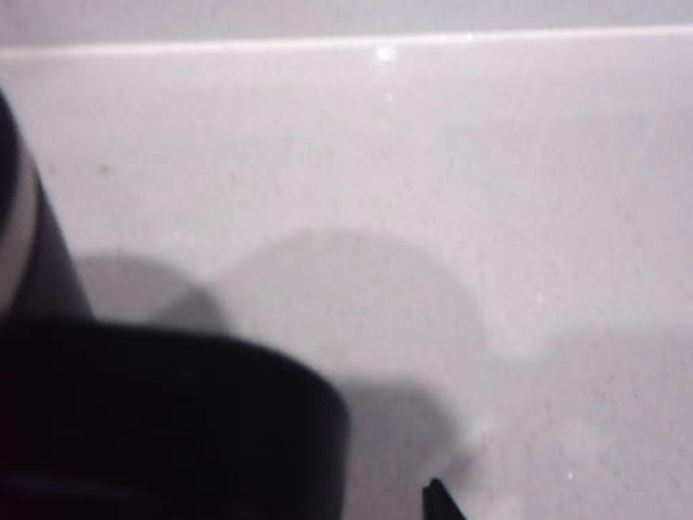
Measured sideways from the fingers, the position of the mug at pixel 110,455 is 1.3 centimetres left.
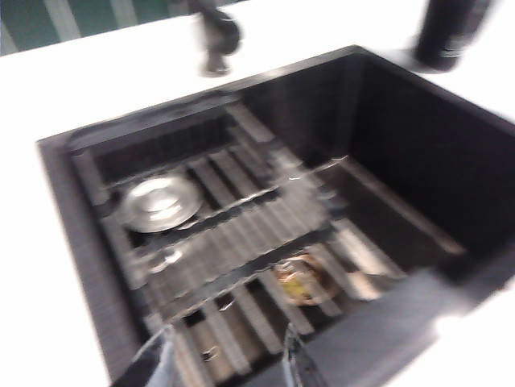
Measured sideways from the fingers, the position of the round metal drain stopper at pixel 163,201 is 10.9 centimetres left.
